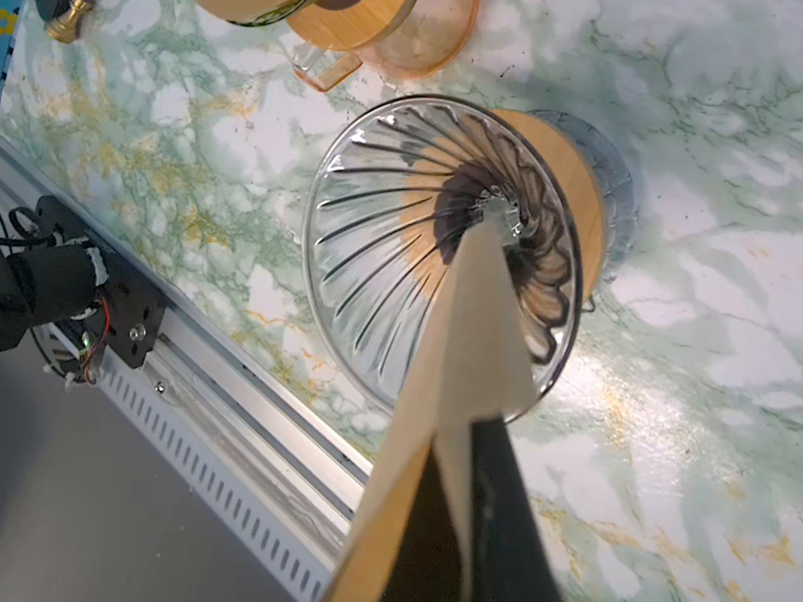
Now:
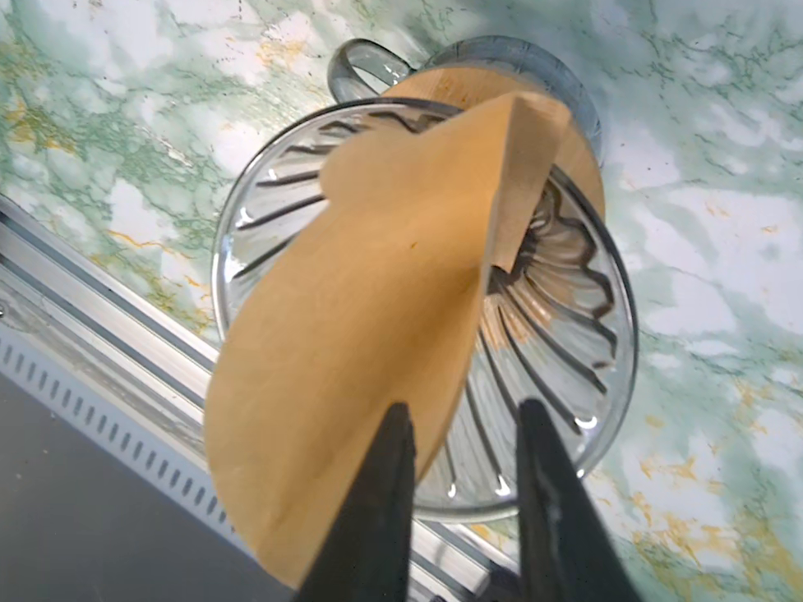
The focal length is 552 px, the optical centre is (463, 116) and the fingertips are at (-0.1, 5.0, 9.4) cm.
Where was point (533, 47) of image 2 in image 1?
[568, 116]
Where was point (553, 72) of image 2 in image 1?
[585, 135]
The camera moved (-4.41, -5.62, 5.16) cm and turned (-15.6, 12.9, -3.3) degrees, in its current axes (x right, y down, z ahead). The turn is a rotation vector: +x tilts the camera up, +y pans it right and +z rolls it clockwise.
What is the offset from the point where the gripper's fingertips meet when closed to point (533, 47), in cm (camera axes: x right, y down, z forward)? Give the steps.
Same point in image 1: (568, 116)
Lens distortion: small
Corrected for the turn = (568, 116) rotated by (15.6, -12.9, 3.3) degrees = (448, -35)
Disparity in x = 448 - 533 = -85 px
Pixels from centre = 448 - 463 = -15 px
Depth = (focal length * move right - pixels from centre * move ahead) / disparity = (552 * (-4.41) - (-15) * 5.16) / (-85) = (-2434.32 - (-77.4)) / (-85) = -2356.92 / (-85) = 27.7 cm
Right of the camera ~ 3.5 cm
Down from the camera ~ -3.3 cm
Offset = (right, down, depth) - fingertips = (3.5, -3.3, 27.7) - (-0.1, 5.0, 9.4) = (3.6, -8.3, 18.3) cm
If I closed now, would that point be between the fingertips? no
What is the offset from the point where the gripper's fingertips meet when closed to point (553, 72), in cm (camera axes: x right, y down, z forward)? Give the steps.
Same point in image 1: (585, 135)
Lens distortion: small
Corrected for the turn = (585, 135) rotated by (15.6, -12.9, 3.3) degrees = (463, -14)
Disparity in x = 463 - 553 = -90 px
Pixels from centre = 463 - 463 = 0 px
Depth = (focal length * move right - pixels from centre * move ahead) / disparity = (552 * (-4.41) - 0 * 5.16) / (-90) = (-2434.32 - 0) / (-90) = -2434.32 / (-90) = 27.0 cm
Right of the camera ~ 4.4 cm
Down from the camera ~ -2.0 cm
Offset = (right, down, depth) - fingertips = (4.4, -2.0, 27.0) - (-0.1, 5.0, 9.4) = (4.5, -7.0, 17.6) cm
If I closed now, would that point be between the fingertips? no
